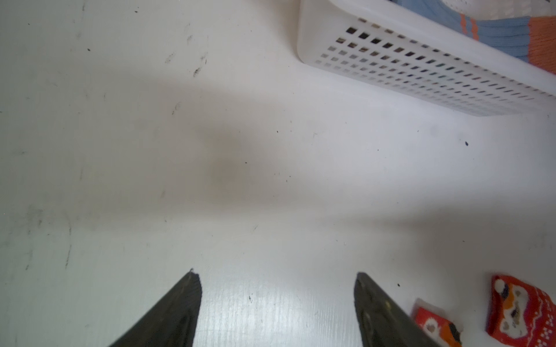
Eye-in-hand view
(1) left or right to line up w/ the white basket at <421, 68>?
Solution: right
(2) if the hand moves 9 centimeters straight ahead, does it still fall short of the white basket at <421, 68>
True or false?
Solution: True
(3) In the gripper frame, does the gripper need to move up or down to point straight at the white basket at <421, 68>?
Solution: Up
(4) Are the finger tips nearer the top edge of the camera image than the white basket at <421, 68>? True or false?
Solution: False
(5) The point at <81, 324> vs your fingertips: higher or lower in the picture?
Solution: Lower
